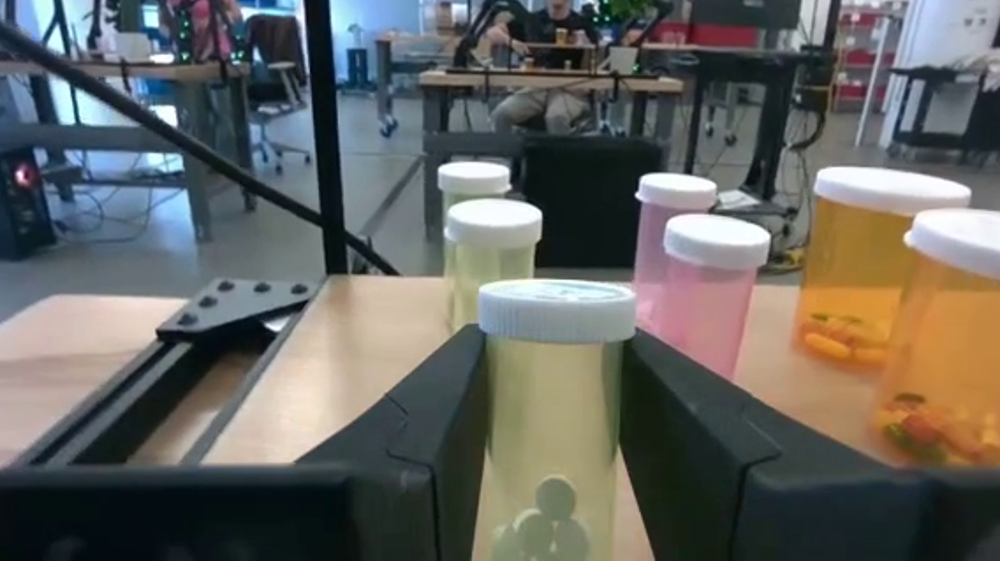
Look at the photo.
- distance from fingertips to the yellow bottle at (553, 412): 1.7 centimeters
